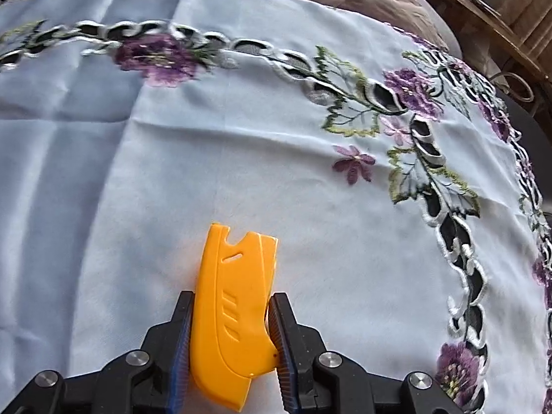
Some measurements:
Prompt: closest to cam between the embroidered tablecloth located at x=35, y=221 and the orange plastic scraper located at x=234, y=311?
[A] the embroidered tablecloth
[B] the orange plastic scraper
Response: B

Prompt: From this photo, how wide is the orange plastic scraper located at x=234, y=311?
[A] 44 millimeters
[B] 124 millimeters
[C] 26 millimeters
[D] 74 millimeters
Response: C

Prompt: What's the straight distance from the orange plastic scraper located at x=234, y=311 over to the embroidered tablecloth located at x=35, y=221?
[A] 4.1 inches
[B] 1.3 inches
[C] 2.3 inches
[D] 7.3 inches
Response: A

